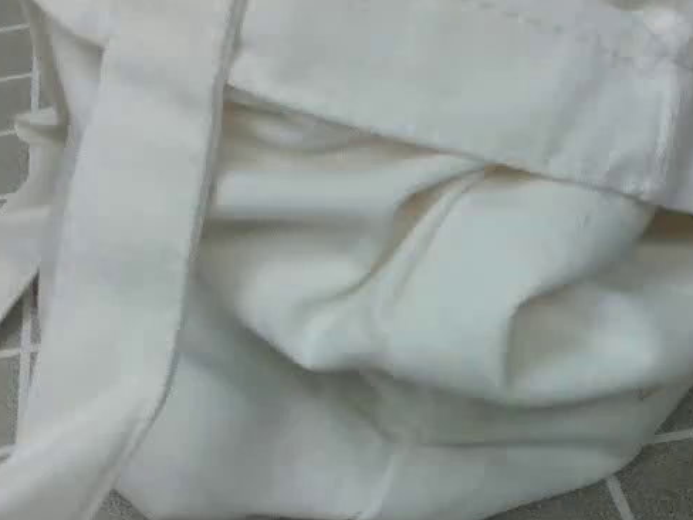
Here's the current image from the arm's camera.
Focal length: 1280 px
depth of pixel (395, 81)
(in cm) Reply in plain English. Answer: The camera is 20.6 cm from pixel (395, 81).
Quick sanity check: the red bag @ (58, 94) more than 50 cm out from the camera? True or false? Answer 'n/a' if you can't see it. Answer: n/a
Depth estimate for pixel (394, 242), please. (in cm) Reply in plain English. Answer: The camera is 22.2 cm from pixel (394, 242).
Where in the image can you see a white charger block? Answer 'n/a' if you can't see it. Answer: n/a
